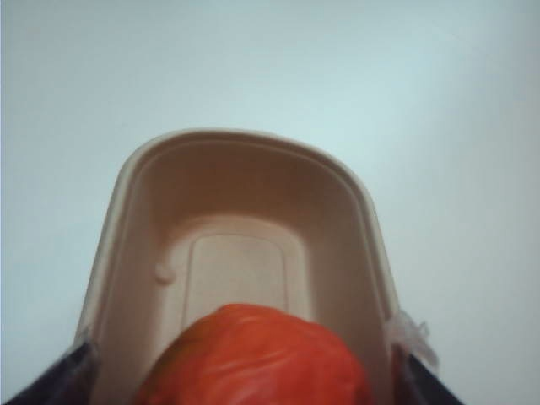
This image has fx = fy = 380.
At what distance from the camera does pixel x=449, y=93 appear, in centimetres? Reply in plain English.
In camera coordinates, pixel x=449, y=93 has a depth of 36.5 cm.
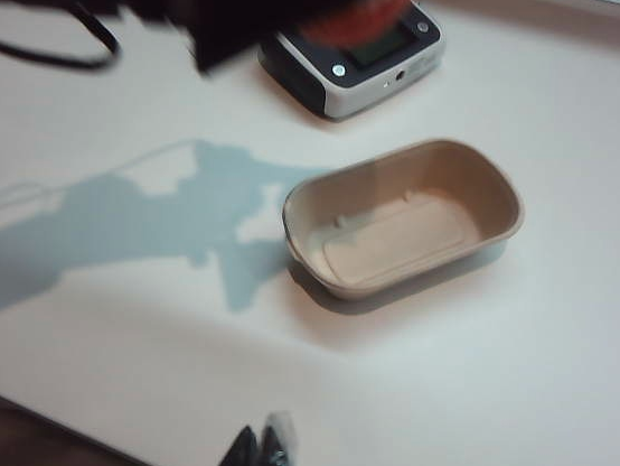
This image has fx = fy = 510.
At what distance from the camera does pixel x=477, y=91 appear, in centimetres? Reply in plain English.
In camera coordinates, pixel x=477, y=91 has a depth of 55.5 cm.
